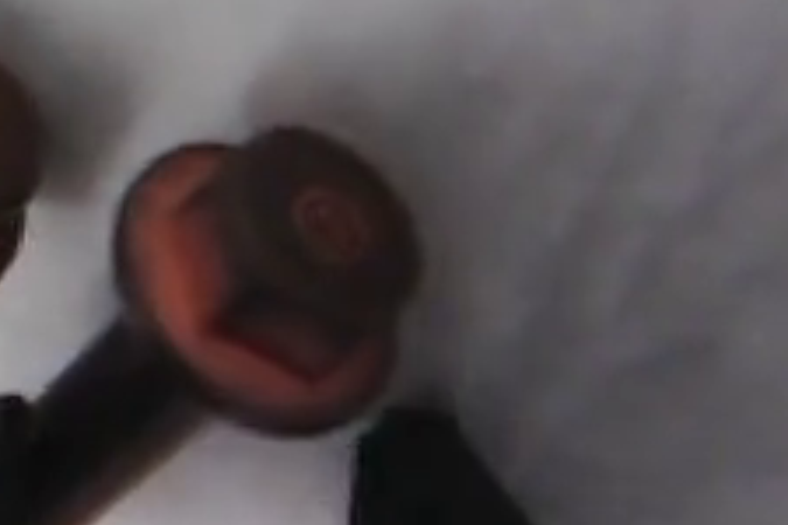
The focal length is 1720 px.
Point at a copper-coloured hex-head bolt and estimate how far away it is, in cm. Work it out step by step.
Position in the image: (267, 253)
Edges: (130, 190), (237, 422)
Span in the image = √((237 − 130)² + (422 − 190)²) = 255 px
Actual span ≈ 1.6 cm
Distance from the camera = focal length × actual span / span in the image = 1720 × 1.6 / 255 = 10.8 cm
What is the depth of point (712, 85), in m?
0.105
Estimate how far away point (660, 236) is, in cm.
10.9
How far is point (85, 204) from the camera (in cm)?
13.1
